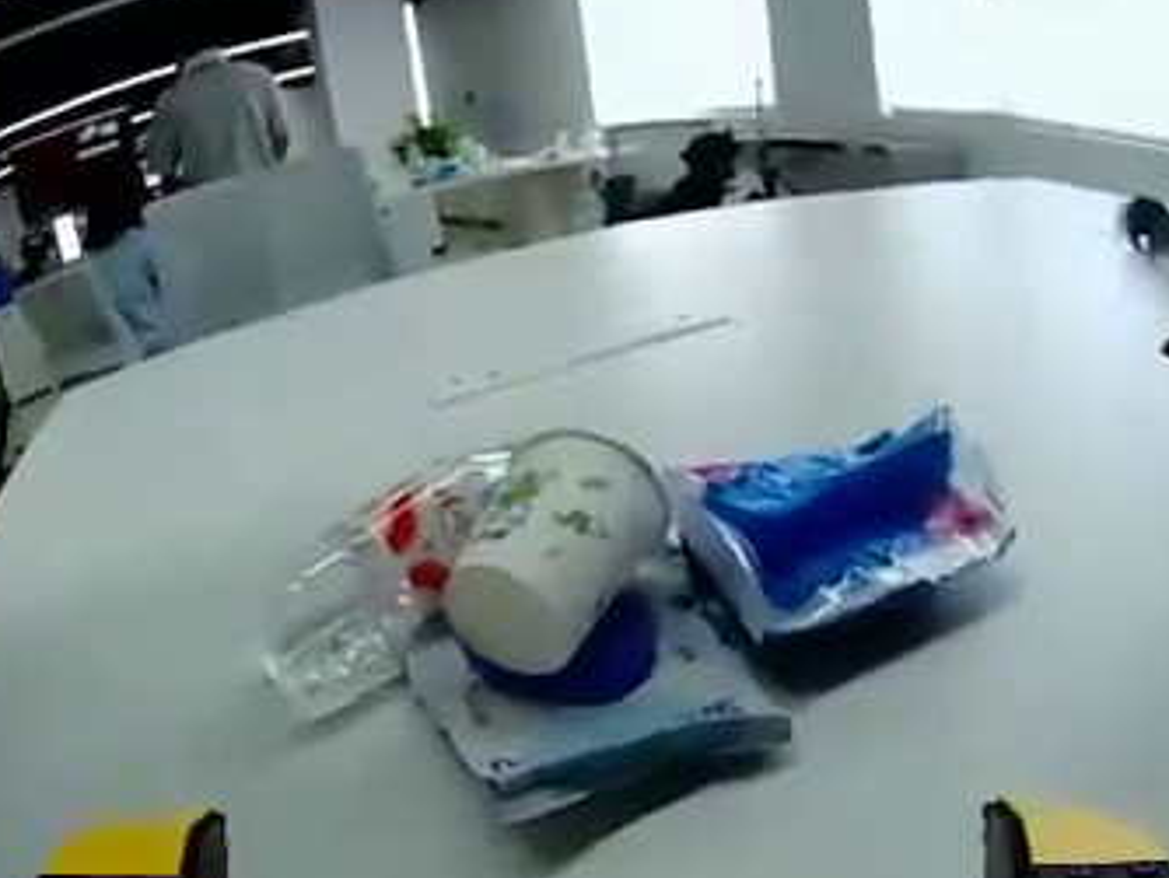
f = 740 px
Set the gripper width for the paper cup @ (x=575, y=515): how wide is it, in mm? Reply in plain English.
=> In reality, the paper cup @ (x=575, y=515) is 56 mm wide.
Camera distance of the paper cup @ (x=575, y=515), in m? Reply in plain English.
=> The paper cup @ (x=575, y=515) sits 0.268 m from the camera.
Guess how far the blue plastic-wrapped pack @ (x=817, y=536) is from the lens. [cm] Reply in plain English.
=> The depth of the blue plastic-wrapped pack @ (x=817, y=536) is 28.7 cm.
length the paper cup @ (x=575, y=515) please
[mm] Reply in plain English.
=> The true length of the paper cup @ (x=575, y=515), not its pixel size, is 96 mm.
